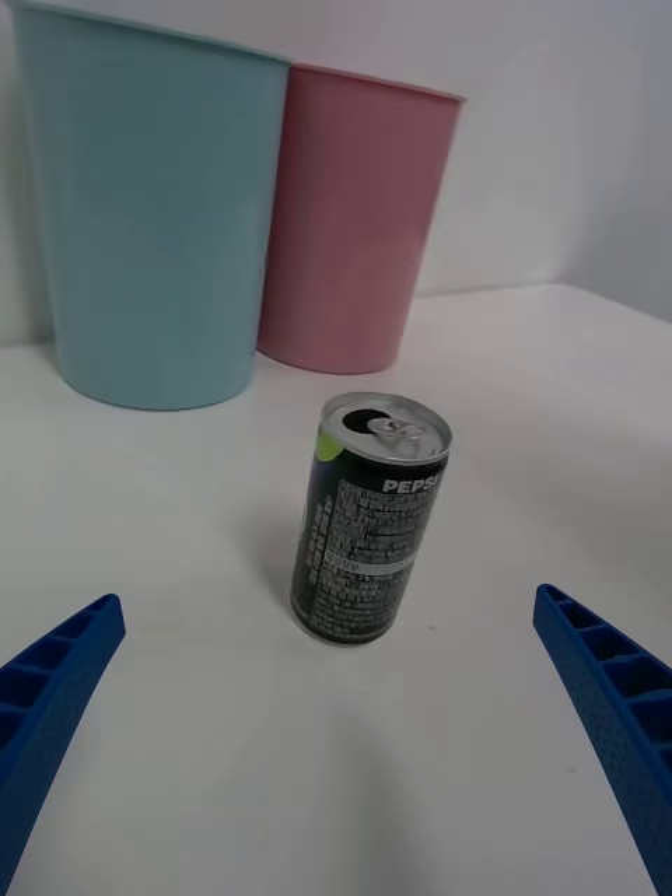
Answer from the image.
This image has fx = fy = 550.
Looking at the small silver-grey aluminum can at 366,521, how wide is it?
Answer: From the image, the width of the small silver-grey aluminum can at 366,521 is estimated at 1.9 inches.
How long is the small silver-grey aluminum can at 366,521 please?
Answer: At full length, the small silver-grey aluminum can at 366,521 measures close to 4.5 inches.
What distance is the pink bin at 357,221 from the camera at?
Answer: From the lens, the pink bin at 357,221 is about 16.5 inches away.
